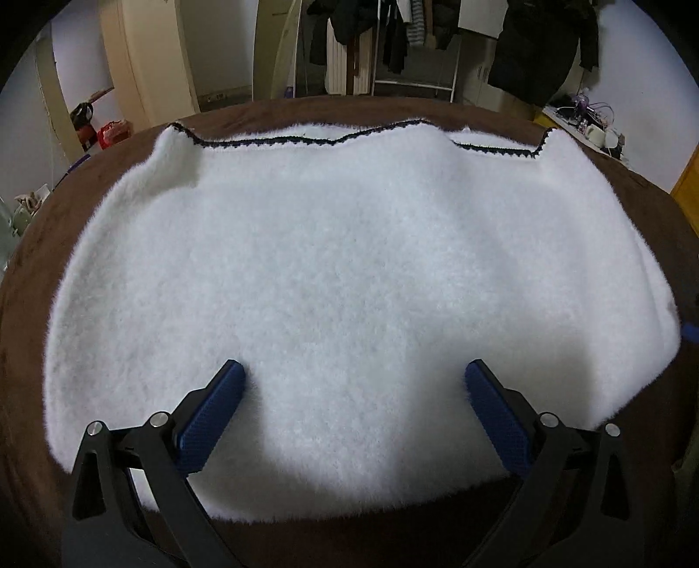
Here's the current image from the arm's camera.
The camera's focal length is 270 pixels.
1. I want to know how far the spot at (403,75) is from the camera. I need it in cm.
around 137.6 centimeters
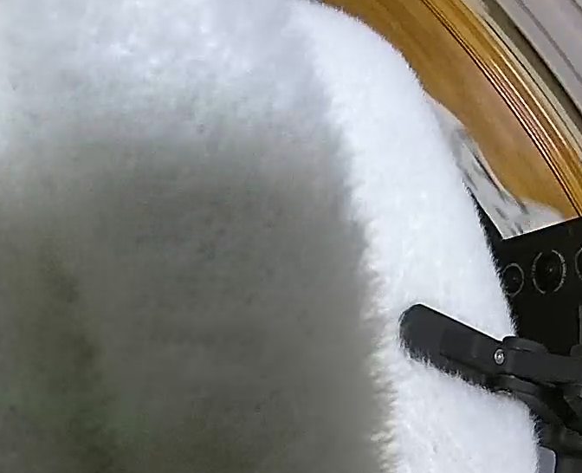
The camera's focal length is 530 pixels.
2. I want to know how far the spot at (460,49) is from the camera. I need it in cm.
around 121.1 centimeters
